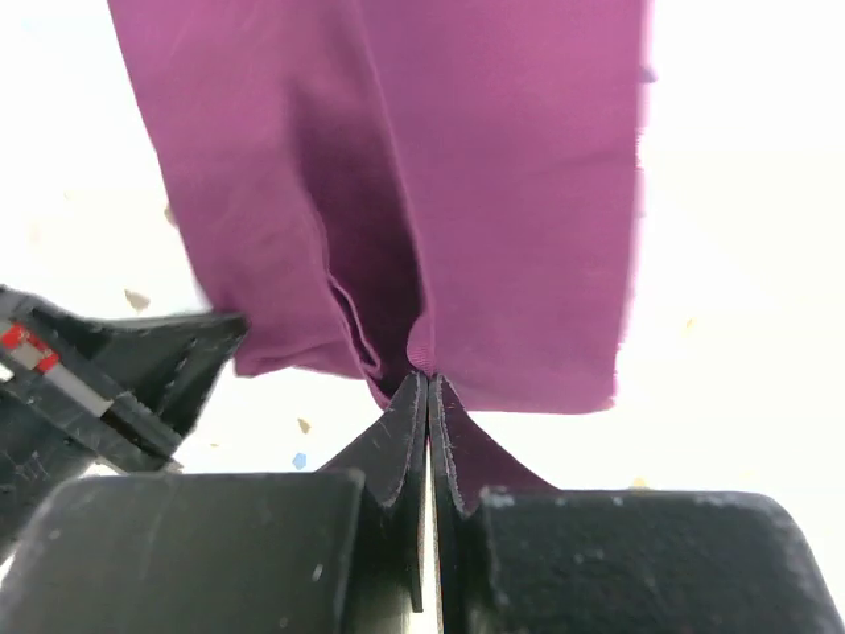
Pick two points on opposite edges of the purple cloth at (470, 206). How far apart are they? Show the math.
Actual size ≈ 25.4 cm
Edges: (172, 206), (634, 206)
Size in pixels = 634 - 172 = 462 px
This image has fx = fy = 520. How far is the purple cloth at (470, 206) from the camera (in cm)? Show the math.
Distance from the camera = focal length · actual size / size in pixels = 520 · 25.4 / 462 = 28.6 cm
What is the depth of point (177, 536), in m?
0.03
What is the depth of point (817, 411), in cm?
28.9
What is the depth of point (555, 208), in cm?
26.9
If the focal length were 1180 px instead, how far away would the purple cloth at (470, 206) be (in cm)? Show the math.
Distance from the camera = focal length · actual size / size in pixels = 1180 · 25.4 / 462 = 64.9 cm
